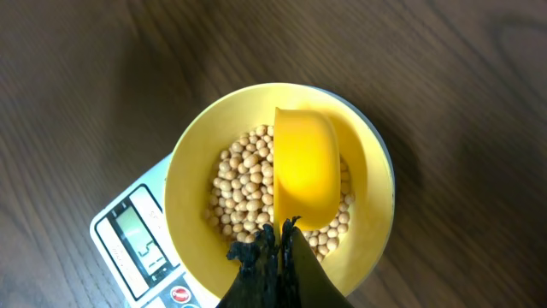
Which lies at the greater depth: pixel x=479, y=215 or pixel x=273, y=39? -> pixel x=273, y=39
Could you check if pixel x=46, y=203 is closer to the camera than 0.4 m? True or false? -> True
Is pixel x=114, y=254 farther from the camera than pixel x=15, y=102, or is it the other way around? -> pixel x=15, y=102
What depth does the camera see pixel x=379, y=62 at, in m? Number only. -> 0.246
Let me know the depth of pixel x=397, y=145. Measure in m. Number only. -> 0.227
Roughly how far is pixel x=273, y=39 from pixel x=46, y=203 in the actual scene, in m? Number only. -> 0.252
How far apart are pixel x=397, y=145 and pixel x=15, y=102 in real space, point to point, in m? Number only. -> 0.359
